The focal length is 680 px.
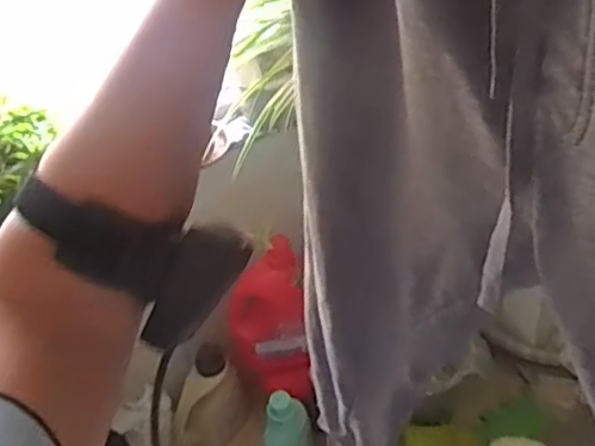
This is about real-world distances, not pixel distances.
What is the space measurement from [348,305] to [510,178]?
0.733ft

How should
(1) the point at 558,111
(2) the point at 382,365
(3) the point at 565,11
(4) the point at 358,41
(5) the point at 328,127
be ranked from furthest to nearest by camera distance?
(2) the point at 382,365
(5) the point at 328,127
(4) the point at 358,41
(1) the point at 558,111
(3) the point at 565,11

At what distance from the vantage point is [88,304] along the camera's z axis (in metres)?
0.345

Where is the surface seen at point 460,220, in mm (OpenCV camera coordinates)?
(104, -3, 432)

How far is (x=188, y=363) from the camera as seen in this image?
1603mm

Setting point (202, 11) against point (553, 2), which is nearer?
point (553, 2)

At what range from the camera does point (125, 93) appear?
0.336 metres

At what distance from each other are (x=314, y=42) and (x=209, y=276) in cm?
16.5

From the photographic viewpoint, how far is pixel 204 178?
1.353 metres

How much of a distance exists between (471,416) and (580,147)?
5.118 feet

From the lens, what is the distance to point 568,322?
39.8cm

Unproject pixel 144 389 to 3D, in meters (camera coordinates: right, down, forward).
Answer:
(-0.322, 0.343, 1.505)

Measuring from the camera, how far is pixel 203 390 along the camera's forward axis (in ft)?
5.413

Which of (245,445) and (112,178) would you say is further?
(245,445)

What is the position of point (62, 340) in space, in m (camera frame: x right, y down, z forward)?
(-0.113, 0.055, 0.341)

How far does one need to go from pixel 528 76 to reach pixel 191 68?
0.172 meters

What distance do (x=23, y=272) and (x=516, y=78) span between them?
26.3 cm

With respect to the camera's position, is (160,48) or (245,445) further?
(245,445)

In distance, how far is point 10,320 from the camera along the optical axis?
33.9cm

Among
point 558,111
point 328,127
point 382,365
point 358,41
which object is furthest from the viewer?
point 382,365

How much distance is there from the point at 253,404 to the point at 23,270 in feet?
4.747

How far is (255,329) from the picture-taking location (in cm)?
155.4

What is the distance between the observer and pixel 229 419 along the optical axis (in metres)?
1.725
